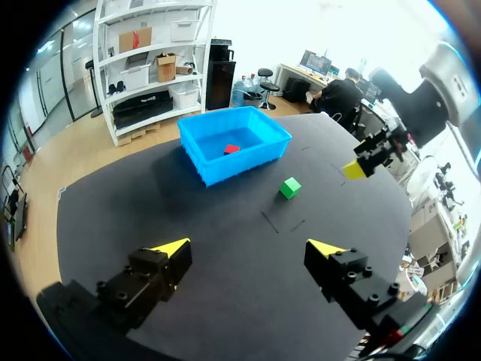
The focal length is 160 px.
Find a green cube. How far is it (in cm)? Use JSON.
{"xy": [289, 188], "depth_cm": 31.4}
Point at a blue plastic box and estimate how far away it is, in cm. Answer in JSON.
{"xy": [244, 127], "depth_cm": 46.2}
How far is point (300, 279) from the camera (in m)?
0.227
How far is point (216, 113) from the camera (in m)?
0.371
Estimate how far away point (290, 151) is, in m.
0.439
